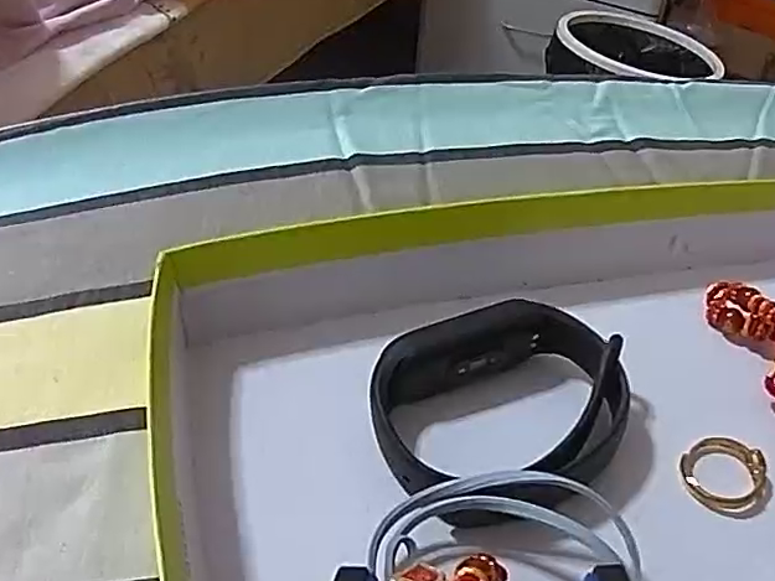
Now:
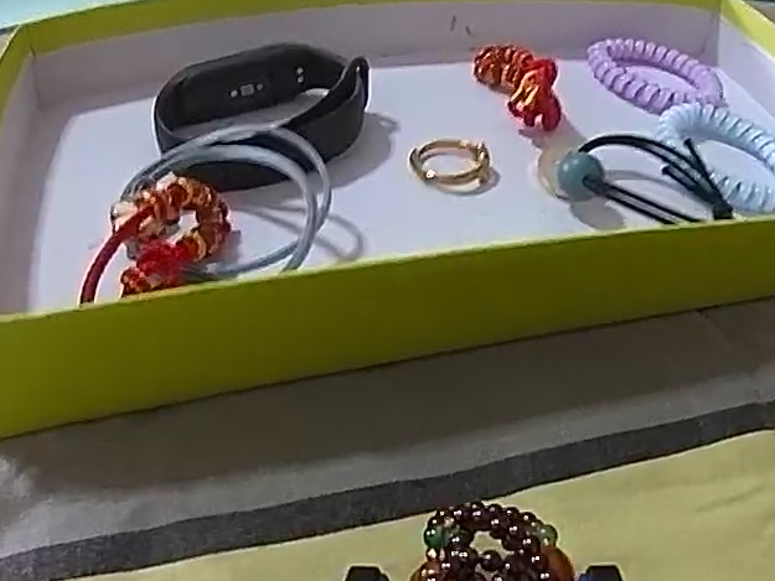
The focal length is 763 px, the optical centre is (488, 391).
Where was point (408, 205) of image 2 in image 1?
[690, 534]
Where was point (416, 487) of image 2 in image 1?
out of view
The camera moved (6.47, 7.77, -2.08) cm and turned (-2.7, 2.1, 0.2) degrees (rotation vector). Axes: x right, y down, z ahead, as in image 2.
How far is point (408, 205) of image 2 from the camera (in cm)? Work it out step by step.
Same point in image 1: (690, 534)
Lens distortion: small
With the camera's turn undone = (690, 534) rotated by (2.7, -2.1, -0.2) degrees = (659, 495)
Disparity in y = 495 - 205 = 290 px
Pixels from centre = 495 - 391 = 104 px
Depth = (focal length × move down - pixels from centre × move ahead) / disparity = (763 × 7.77 - 104 × (-2.08)) / 290 = (5928.51 - (-216.32)) / 290 = 6144.83 / 290 = 21.2 cm
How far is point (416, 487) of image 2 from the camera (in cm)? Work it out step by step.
Same point in image 1: out of view, so can't triangulate
Depth ≈ 15.2 cm
